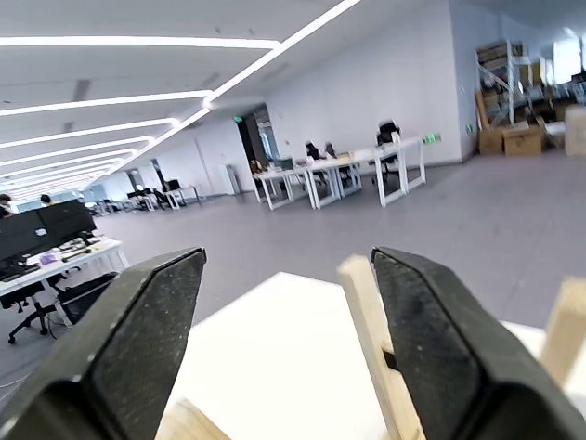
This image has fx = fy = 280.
Prompt: Let me know the depth of the spot at (566,427). I need it in centimetres.
Response: 3.9 centimetres or so.

Prompt: Please report the distance between the lens and the spot at (425,260). I need it in centimetres.
Response: Around 7.7 centimetres.

Prompt: Distance of the spot at (178,329) from camera < 4 centimetres? Reply YES or NO.
Response: NO

Prompt: In this image, is the spot at (442,284) over 5 centimetres away from the camera? Reply YES or NO.
Response: YES

Prompt: Estimate the camera's range to the spot at (144,355). I need it in centimetres.
Response: Close to 6.2 centimetres.

Prompt: What is the distance between the camera and the spot at (48,358), in centimetres?
Response: The camera is 5.1 centimetres from the spot at (48,358).

Prompt: Distance of the spot at (136,336) from camera < 3 centimetres? Reply YES or NO.
Response: NO

